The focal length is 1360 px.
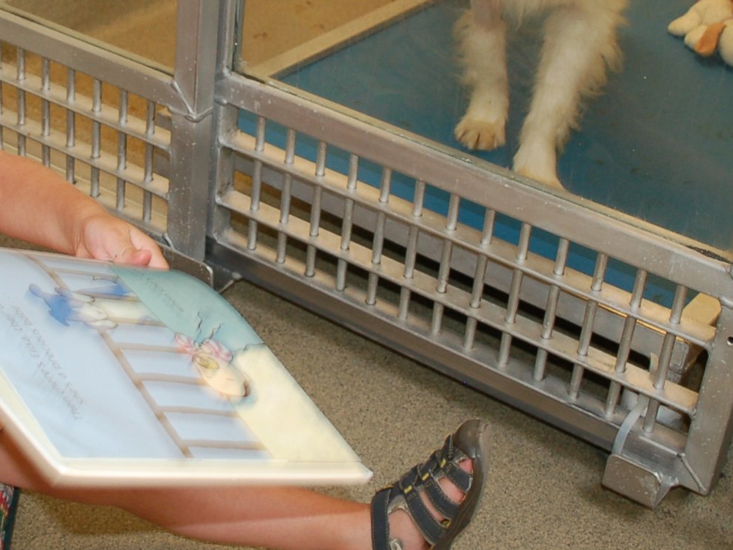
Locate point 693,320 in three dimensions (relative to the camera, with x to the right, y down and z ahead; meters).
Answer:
(0.33, 0.04, 1.42)

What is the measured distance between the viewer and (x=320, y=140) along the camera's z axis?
156 cm

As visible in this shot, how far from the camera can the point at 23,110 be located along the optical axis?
175 cm

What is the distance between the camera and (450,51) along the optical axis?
5.02 feet

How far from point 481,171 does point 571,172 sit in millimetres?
94

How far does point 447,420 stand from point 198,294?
1.84 ft

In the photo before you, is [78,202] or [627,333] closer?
[78,202]

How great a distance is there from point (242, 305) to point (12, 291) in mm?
822

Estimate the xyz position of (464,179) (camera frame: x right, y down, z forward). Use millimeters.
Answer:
(104, -103, 1473)

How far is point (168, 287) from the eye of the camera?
1052 millimetres

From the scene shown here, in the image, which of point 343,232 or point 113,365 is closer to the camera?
point 113,365

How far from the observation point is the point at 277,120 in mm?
1579

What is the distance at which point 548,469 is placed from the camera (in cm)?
152

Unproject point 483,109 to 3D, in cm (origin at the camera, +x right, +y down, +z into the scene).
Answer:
(13, -19, 153)

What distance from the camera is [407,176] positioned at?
158 cm

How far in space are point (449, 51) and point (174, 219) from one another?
0.41 m

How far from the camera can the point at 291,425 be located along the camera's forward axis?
3.16 ft

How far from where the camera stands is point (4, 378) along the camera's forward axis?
2.58 feet

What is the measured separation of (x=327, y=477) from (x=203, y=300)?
0.21 meters

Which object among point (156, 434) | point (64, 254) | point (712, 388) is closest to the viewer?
point (156, 434)

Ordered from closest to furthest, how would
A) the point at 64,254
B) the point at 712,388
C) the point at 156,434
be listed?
the point at 156,434 → the point at 64,254 → the point at 712,388

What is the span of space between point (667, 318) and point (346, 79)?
45 cm

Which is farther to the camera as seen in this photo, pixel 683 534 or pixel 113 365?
pixel 683 534
